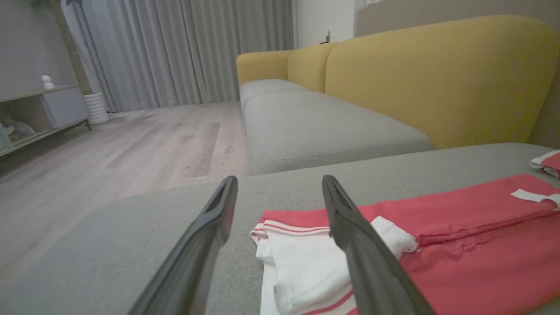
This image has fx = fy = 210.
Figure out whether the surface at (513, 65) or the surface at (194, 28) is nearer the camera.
The surface at (513, 65)
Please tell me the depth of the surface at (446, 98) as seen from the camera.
64 centimetres
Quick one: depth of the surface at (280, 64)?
260 centimetres
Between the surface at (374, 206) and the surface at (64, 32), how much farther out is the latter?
192 centimetres
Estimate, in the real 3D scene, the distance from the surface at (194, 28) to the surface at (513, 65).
355 centimetres
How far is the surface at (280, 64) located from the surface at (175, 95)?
180 centimetres
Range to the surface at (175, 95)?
333 centimetres
